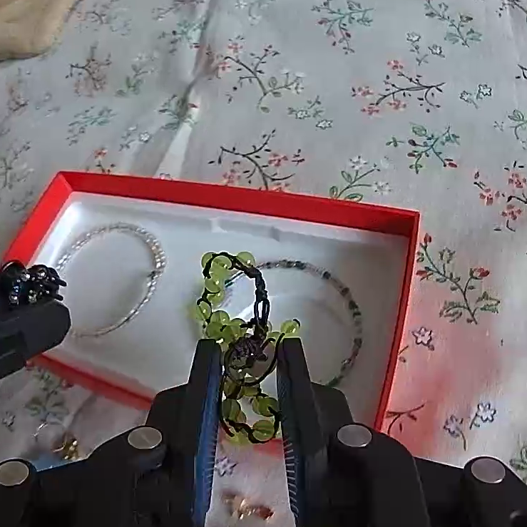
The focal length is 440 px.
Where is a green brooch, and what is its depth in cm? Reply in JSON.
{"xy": [247, 344], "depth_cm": 12.1}
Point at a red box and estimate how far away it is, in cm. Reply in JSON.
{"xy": [282, 205], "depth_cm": 19.5}
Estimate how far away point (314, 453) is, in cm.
7.7
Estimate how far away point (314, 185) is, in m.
0.259
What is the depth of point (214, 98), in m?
0.303
